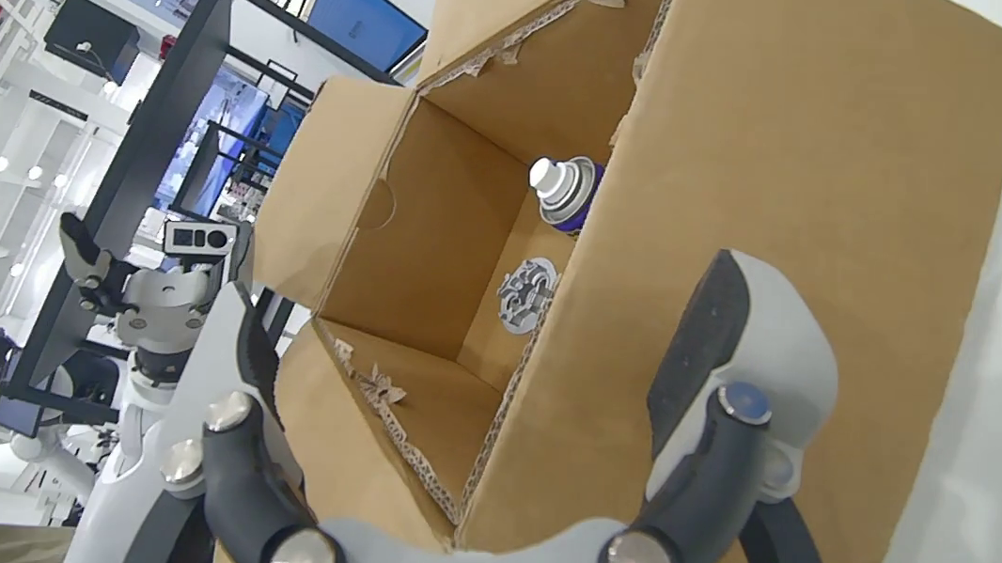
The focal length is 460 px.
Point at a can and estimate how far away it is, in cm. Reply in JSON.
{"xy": [563, 191], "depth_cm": 25.7}
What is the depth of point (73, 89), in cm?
394.8
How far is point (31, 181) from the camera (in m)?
4.271
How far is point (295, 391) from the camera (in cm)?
31.8
